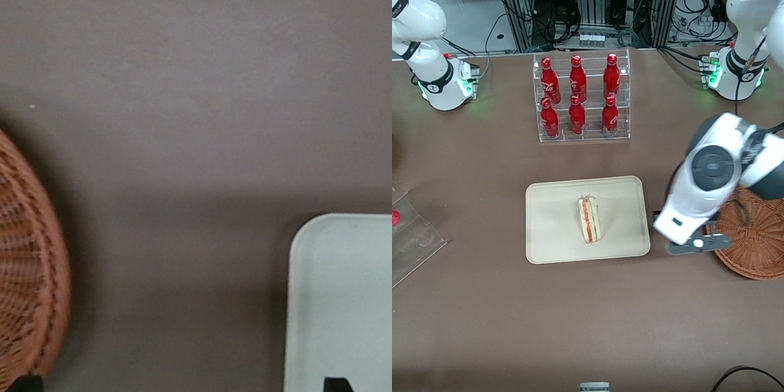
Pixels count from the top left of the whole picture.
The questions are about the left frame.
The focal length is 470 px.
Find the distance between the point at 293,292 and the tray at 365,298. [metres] That's roughly 0.060 metres.
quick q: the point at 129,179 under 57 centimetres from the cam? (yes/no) Yes
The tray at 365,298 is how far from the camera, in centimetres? It's about 37.8 centimetres away.
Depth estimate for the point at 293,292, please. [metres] The depth is 0.383 metres.
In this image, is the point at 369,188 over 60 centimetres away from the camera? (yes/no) No
